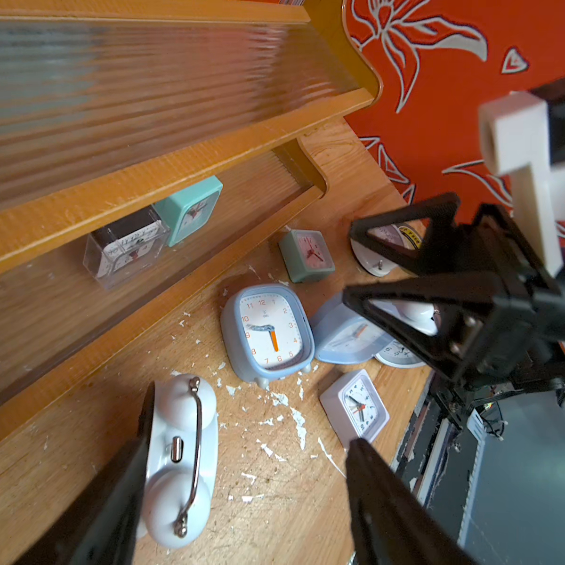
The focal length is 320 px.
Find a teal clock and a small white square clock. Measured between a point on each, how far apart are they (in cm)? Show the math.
Teal clock: pixel (304, 252), depth: about 41.6 cm
Small white square clock: pixel (351, 403), depth: about 35.1 cm
Difference in the image plane: about 16.6 cm
Depth difference = 41.6 - 35.1 = 6.5 cm
Distance = sqrt(difference in the image plane^2 + depth difference^2) = sqrt(16.6^2 + 6.5^2) = 17.8 cm
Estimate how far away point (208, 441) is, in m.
0.197
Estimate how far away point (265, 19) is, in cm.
34.2
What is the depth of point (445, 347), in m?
0.207
